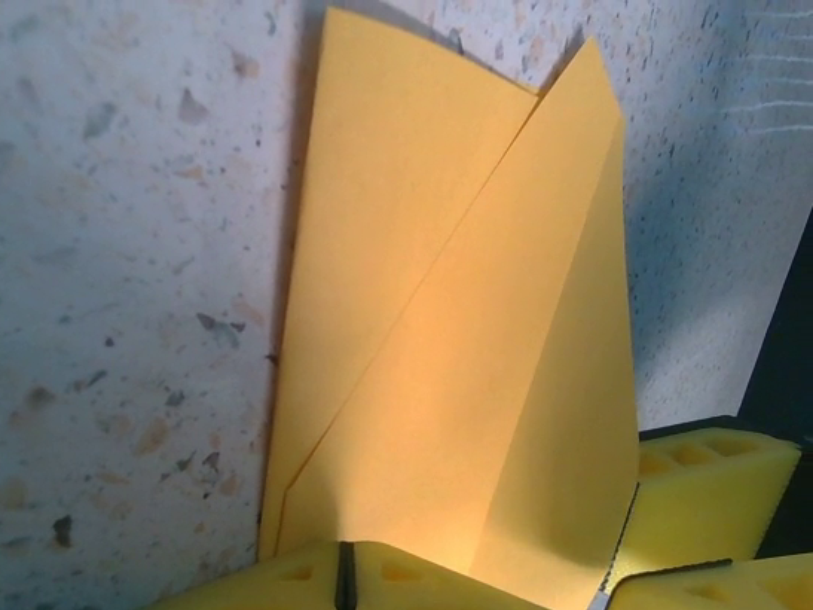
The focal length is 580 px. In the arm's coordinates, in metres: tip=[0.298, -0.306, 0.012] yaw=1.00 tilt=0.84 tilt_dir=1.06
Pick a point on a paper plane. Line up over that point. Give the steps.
Paper plane: at (457, 298)
Where the gripper would land: (331, 559)
Gap right in the image ≈ 0.025 m
Gap up in the image ≈ 0.040 m
Image right, in the arm's axes = (cos(yaw), sin(yaw)) = (cos(1.00), sin(1.00)) = (0.540, 0.841)
Image up, in the arm's axes = (-sin(yaw), cos(yaw)) = (-0.841, 0.540)
Move = gap right * image right + gap up * image up = 0.025 * (0.540, 0.841) + 0.040 * (-0.841, 0.540) = (-0.020, 0.043) m
Goal = tip + move = (0.298, -0.306) + (-0.020, 0.043) = (0.278, -0.263) m
Length of the move = sqrt((-0.020)^2 + 0.043^2) = 0.047 m
Lined up to begin with (within 0.02 m)? 0.047 >= 0.02, so no
